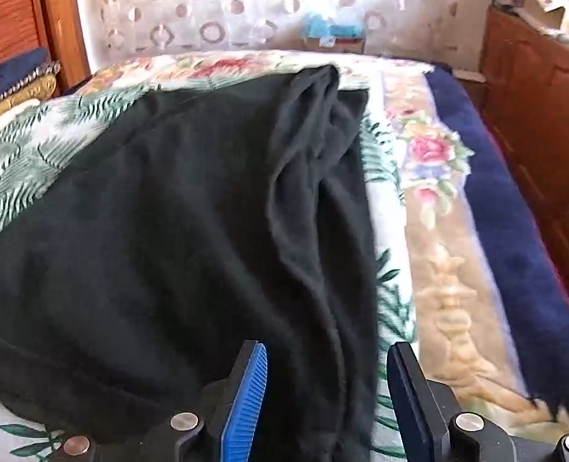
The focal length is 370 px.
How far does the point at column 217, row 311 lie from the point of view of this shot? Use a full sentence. The point at column 217, row 311 has a depth from the camera of 7.7 in.
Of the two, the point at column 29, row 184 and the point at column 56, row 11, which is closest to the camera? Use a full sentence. When the point at column 29, row 184 and the point at column 56, row 11 are compared by distance to the camera, the closer is the point at column 29, row 184.
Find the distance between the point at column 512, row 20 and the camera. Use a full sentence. The distance between the camera and the point at column 512, row 20 comes out to 53.3 in.
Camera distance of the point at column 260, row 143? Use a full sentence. The distance from the camera to the point at column 260, row 143 is 11.1 in.
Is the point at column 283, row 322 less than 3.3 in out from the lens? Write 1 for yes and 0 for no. 0
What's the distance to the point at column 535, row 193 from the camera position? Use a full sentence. The range from the camera to the point at column 535, row 193 is 49.9 in.
